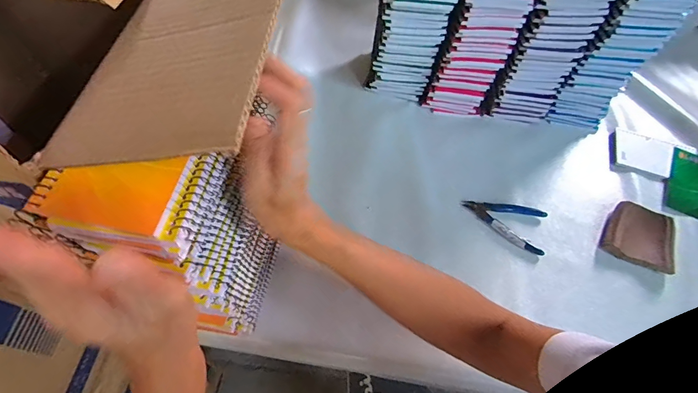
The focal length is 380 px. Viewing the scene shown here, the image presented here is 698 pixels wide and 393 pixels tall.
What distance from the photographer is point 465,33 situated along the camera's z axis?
1.792 feet

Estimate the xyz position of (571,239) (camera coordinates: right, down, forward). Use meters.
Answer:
(0.324, 0.062, 0.554)

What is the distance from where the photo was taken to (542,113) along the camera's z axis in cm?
66.1

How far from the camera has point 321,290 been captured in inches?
18.65

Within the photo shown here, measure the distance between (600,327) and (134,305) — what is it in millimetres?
545

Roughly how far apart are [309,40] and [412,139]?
0.318 m

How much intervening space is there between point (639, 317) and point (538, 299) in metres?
0.135

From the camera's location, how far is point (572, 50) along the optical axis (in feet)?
1.833

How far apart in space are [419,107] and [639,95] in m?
0.437

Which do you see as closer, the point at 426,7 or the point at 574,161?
the point at 426,7

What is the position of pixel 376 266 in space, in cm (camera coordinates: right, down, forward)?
(2.5, 6.2, 34.0)

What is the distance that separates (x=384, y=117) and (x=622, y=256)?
0.413 m

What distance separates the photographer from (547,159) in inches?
24.88

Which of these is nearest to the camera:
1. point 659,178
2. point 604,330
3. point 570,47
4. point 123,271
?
point 123,271

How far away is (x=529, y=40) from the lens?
55.2 cm

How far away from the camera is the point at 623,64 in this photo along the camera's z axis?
22.68 inches

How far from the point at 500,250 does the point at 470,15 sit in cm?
32.8

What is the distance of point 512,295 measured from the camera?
0.510 meters

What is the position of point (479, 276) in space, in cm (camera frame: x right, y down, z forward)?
(17.9, 10.9, 52.1)

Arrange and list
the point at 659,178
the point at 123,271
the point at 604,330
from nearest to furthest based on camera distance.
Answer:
the point at 123,271 < the point at 604,330 < the point at 659,178

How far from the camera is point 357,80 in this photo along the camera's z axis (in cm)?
72.6

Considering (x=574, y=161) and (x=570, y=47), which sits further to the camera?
(x=574, y=161)
